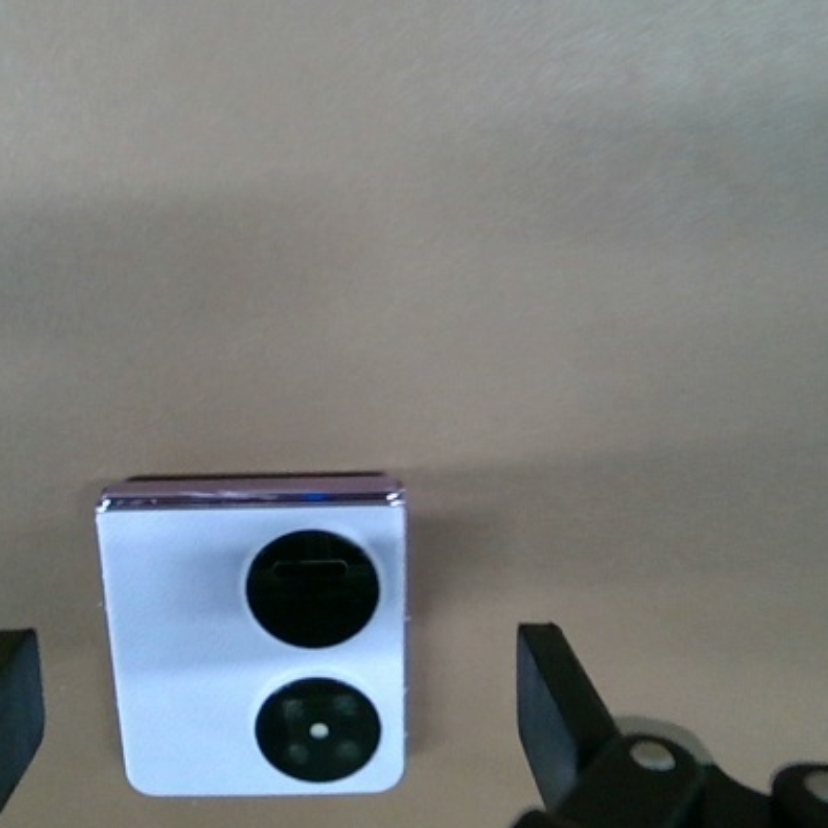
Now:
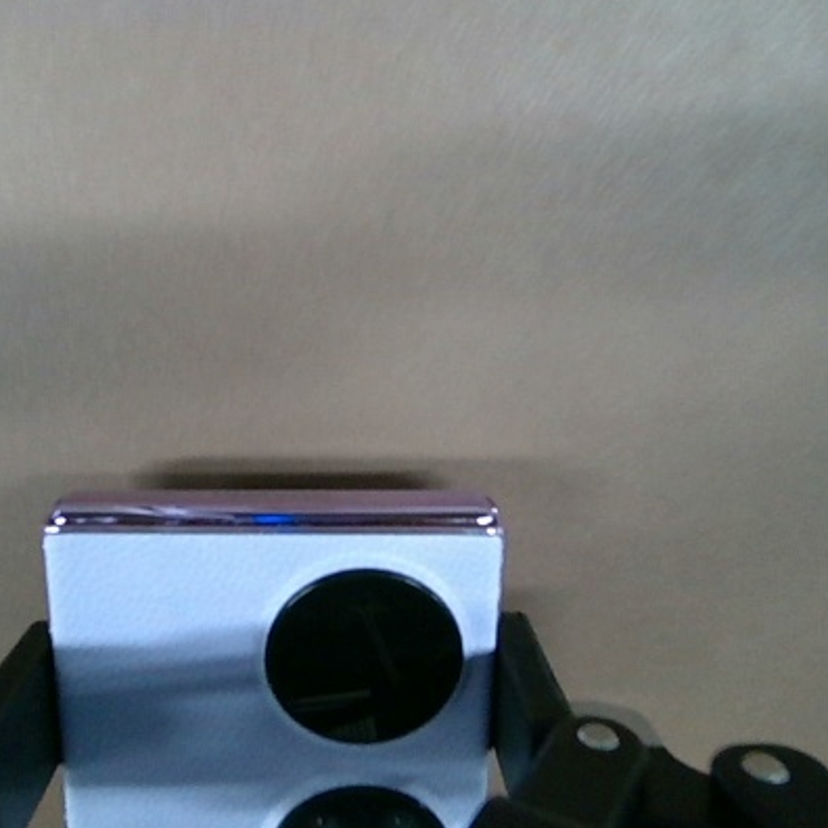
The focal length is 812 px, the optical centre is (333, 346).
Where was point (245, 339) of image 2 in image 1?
[249, 298]
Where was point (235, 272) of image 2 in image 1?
[241, 245]
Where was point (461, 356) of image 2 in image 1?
[417, 313]
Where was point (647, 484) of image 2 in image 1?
[564, 416]
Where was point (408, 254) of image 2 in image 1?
[376, 232]
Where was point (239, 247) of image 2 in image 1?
[244, 226]
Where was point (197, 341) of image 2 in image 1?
[211, 299]
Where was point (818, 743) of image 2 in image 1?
[700, 624]
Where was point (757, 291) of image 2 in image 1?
[652, 265]
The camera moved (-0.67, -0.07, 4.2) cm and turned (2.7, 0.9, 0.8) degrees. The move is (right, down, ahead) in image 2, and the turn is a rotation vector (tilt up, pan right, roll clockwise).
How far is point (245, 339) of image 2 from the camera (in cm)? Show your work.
Match in image 1: (249, 298)
Lens distortion: small
Corrected for the turn = (249, 298) rotated by (-2.7, -0.9, -0.8) degrees = (236, 338)
Parallax in x = 236 - 245 = -9 px, too small to triangulate
Depth ~ 14.9 cm
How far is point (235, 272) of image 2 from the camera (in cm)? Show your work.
Match in image 1: (241, 245)
Lens distortion: small
Corrected for the turn = (241, 245) rotated by (-2.7, -0.9, -0.8) degrees = (227, 285)
Parallax in y = 285 - 272 = 13 px
Pixels from centre = 285 - 346 = -61 px
Depth = (focal length * move down - pixels from centre * move ahead) / parallax = (812 * (-0.07) - (-61) * 4.2) / 13 = (-56.84 - (-256.2)) / 13 = 199.36 / 13 = 15.3 cm
